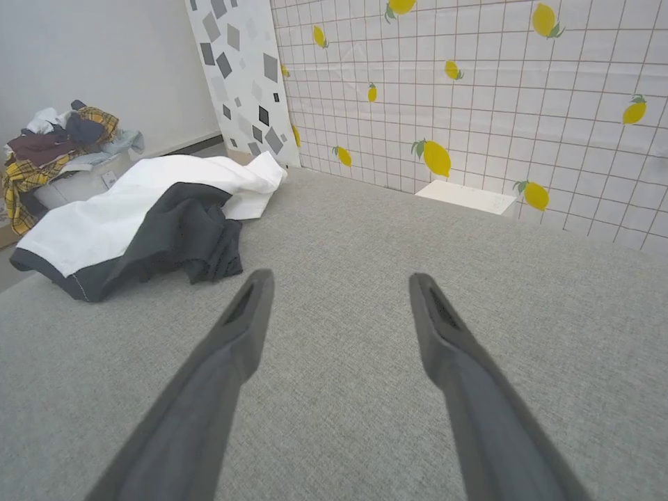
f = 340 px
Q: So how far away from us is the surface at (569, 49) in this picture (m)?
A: About 0.617 m
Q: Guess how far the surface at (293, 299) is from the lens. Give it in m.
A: About 0.271 m
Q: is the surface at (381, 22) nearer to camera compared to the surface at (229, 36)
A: Yes
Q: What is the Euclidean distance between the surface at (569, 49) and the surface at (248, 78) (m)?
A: About 1.039 m
